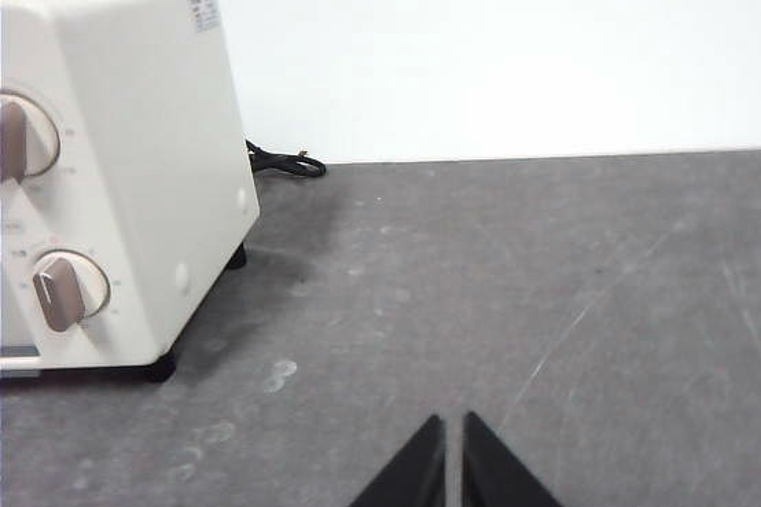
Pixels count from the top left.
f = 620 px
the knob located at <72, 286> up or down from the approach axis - down
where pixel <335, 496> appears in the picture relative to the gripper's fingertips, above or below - below
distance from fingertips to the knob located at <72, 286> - 255 millimetres
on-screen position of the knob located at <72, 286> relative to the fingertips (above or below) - above
